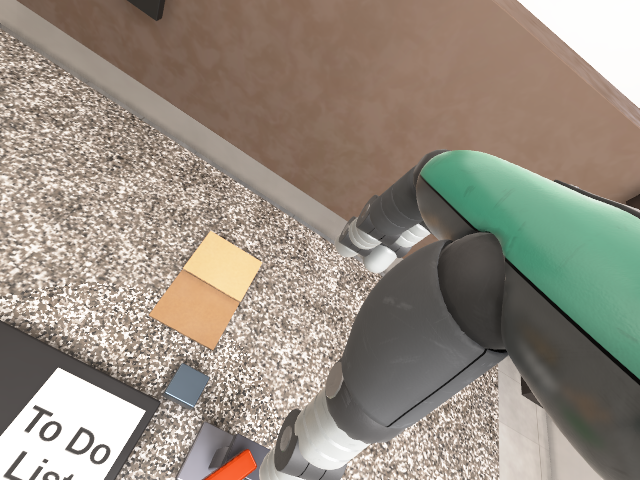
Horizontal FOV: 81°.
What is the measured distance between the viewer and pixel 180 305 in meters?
0.637

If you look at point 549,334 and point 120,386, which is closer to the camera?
point 549,334

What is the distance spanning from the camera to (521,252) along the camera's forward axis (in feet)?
0.271

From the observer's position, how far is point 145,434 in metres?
0.529

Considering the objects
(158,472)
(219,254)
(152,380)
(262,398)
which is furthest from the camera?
(219,254)

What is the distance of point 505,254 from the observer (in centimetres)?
8.7

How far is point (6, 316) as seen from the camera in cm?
52.0

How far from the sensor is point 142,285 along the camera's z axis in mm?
629

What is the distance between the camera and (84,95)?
761 millimetres

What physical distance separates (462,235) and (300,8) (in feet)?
2.246

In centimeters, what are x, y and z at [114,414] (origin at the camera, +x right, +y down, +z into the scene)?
(-27.9, 23.7, 50.6)

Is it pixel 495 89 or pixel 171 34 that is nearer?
pixel 495 89

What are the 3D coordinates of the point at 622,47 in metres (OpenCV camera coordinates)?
(0.592, -0.377, 0.729)

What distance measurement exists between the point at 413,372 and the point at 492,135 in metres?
0.716

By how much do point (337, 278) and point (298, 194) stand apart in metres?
1.134

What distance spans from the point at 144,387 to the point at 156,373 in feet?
0.081

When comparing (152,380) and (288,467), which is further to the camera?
(152,380)

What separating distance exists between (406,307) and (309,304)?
2.245ft

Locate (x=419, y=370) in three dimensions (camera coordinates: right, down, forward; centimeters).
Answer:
(2.6, 3.5, 9.9)

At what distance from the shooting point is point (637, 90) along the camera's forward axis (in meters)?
0.770

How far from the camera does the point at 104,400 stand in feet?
1.667

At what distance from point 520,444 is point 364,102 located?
2.107 metres

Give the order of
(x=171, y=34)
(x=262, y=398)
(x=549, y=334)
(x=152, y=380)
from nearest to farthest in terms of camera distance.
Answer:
(x=549, y=334) < (x=152, y=380) < (x=262, y=398) < (x=171, y=34)
